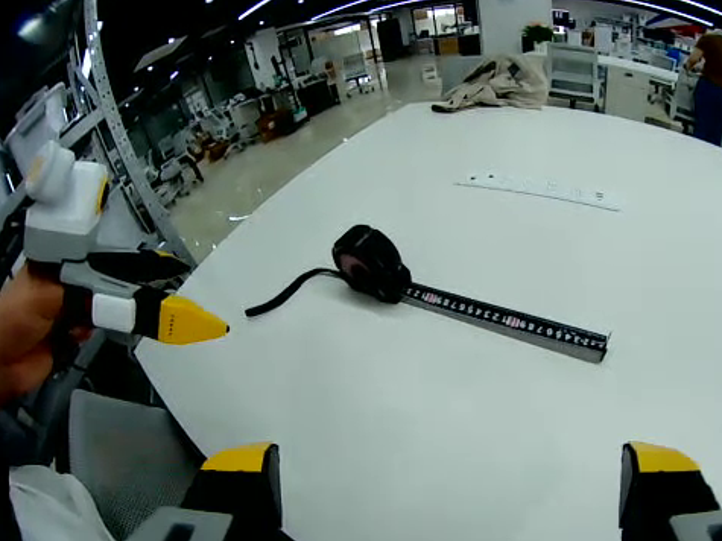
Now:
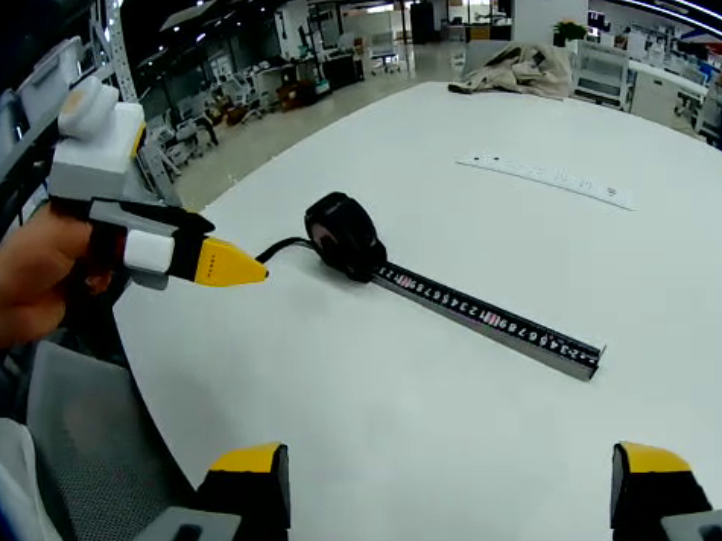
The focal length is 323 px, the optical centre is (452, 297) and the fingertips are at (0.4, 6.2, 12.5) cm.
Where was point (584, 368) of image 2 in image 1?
[595, 353]
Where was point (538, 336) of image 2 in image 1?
[554, 331]
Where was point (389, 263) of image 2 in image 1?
[415, 284]
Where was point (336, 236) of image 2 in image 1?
[367, 264]
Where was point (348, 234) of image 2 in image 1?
[378, 262]
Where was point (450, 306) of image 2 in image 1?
[475, 315]
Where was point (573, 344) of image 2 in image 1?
[584, 334]
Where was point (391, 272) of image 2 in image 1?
[417, 292]
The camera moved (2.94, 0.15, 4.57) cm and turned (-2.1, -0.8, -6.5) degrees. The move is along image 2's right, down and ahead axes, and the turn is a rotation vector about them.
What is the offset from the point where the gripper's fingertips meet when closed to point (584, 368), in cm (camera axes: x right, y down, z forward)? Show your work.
Same point in image 1: (595, 353)
Lens distortion: too large to triangulate
Estimated depth: about 24.9 cm
Right of the camera: about 11.0 cm
Down from the camera: about 5.9 cm
Offset = (right, down, depth) - fingertips = (11.0, 5.9, 24.9) - (0.4, 6.2, 12.5) = (10.6, -0.3, 12.4) cm
If I closed now, would that point be between the fingertips? no
